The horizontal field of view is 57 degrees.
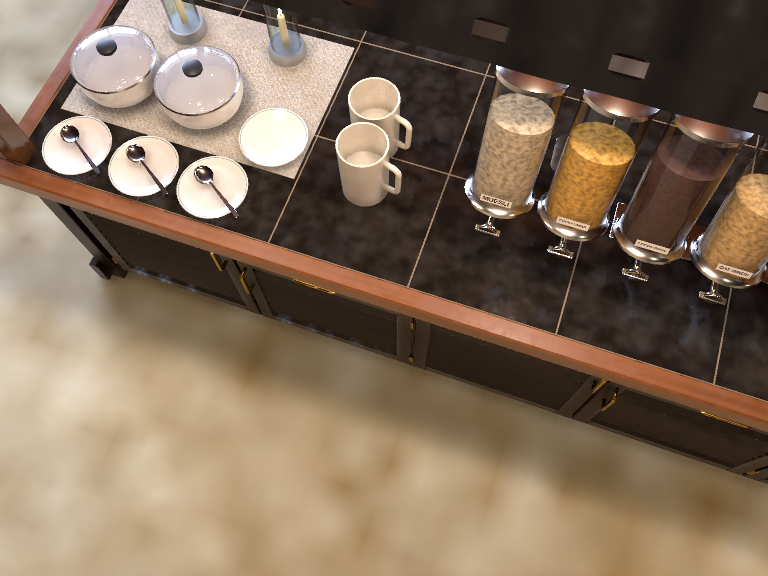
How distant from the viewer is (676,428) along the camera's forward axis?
86.43 inches

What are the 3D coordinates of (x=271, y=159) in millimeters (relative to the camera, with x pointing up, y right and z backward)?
(367, -321, -2029)

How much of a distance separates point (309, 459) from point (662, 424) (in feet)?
3.869

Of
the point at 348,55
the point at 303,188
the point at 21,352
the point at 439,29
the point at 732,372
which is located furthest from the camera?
the point at 21,352

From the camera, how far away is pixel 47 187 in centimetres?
201.7

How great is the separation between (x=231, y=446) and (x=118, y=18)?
1.475 m

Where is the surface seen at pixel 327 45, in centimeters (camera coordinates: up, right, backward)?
(75.1, -17.5, -220.0)

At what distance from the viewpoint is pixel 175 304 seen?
2740mm

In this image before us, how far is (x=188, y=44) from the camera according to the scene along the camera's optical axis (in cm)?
220.8

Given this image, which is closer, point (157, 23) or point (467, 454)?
point (157, 23)

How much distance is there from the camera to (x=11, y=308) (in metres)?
2.745

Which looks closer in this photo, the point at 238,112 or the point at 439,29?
the point at 439,29

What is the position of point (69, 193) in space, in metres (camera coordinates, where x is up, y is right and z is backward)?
(0.267, -0.889, -2.009)

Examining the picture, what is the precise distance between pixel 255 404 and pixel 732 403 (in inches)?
61.89

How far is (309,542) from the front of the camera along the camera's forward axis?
239.7 centimetres

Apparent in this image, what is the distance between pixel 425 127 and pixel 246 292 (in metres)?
0.844

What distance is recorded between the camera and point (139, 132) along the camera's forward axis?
2.089 metres

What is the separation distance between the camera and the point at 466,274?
189.6 cm

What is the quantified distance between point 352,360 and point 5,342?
1319mm

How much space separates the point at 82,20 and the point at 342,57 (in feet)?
5.820

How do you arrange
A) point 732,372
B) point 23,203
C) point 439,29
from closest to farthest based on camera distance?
point 439,29 < point 732,372 < point 23,203

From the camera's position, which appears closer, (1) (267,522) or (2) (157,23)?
(2) (157,23)

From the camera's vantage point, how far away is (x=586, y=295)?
1867 mm
